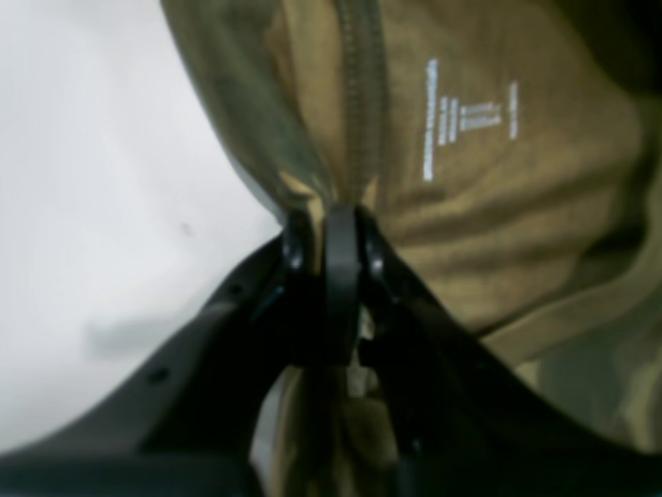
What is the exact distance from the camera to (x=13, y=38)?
3.82 inches

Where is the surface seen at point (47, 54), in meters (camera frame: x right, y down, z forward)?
(-0.076, -0.052, 0.100)

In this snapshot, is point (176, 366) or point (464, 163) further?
point (464, 163)

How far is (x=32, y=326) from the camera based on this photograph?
111 mm

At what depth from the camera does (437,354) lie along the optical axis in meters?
0.066

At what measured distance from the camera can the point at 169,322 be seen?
121 millimetres

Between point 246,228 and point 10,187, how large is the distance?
66 millimetres

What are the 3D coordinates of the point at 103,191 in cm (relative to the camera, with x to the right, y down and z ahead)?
(-6.7, -1.7, 11.0)

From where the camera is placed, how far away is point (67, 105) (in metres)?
0.103

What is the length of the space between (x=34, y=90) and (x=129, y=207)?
0.126ft

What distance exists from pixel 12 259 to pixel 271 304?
3.25 inches

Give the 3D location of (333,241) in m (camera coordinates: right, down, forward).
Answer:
(0.001, -0.002, 0.094)

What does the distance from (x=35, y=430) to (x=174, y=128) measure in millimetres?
109

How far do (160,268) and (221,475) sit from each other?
9.2cm

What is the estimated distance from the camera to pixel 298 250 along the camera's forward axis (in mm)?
93

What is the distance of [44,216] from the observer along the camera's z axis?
10.7cm

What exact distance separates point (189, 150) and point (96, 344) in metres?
0.068

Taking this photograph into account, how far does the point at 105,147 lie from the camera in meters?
0.108

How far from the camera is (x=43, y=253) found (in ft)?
0.355

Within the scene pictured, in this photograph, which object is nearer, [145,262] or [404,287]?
[404,287]
